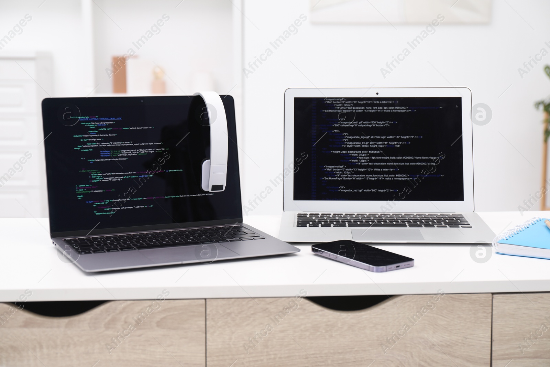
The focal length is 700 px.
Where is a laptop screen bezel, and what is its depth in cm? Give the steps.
Pixel: (145, 226)
Edge pixels: (46, 190), (238, 172)
Apparent size = √((238 - 46)² + (190 - 172)²) = 193 px
Physical size ≈ 28.0 cm
Distance = focal length × physical size / apparent size = 700 × 28.0 / 193 = 101.6 cm
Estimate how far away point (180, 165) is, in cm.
102.3
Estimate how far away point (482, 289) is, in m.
0.83
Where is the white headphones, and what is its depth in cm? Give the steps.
Pixel: (217, 143)
Edge pixels: (214, 92), (216, 191)
Apparent size = √((216 - 214)² + (191 - 92)²) = 99 px
Physical size ≈ 13.3 cm
Distance = focal length × physical size / apparent size = 700 × 13.3 / 99 = 94.0 cm
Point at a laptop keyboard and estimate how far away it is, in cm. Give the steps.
Pixel: (162, 239)
Edge pixels: (70, 245), (264, 237)
Apparent size = √((264 - 70)² + (245 - 237)²) = 194 px
Physical size ≈ 26.5 cm
Distance = focal length × physical size / apparent size = 700 × 26.5 / 194 = 95.6 cm
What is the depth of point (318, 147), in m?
1.10
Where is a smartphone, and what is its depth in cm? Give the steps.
Pixel: (362, 256)
Edge pixels: (311, 246), (414, 265)
Apparent size = √((414 - 311)² + (265 - 246)²) = 105 px
Physical size ≈ 13.3 cm
Distance = focal length × physical size / apparent size = 700 × 13.3 / 105 = 88.7 cm
